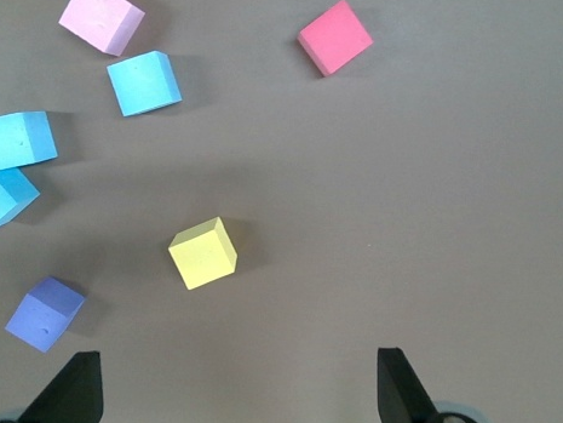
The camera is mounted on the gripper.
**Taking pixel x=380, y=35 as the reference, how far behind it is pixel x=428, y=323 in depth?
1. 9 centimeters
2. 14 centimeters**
1. 9 centimeters

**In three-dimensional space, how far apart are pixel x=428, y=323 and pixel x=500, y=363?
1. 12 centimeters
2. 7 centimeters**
1. 12 centimeters

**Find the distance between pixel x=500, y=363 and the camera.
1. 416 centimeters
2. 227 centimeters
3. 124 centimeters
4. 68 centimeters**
4. 68 centimeters

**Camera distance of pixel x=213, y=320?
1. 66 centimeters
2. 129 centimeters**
1. 66 centimeters

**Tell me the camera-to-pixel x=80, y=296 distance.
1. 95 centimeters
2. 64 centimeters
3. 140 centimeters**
2. 64 centimeters

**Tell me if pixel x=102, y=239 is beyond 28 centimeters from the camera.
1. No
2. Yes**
2. Yes

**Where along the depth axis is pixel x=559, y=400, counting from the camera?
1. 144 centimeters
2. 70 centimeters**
2. 70 centimeters

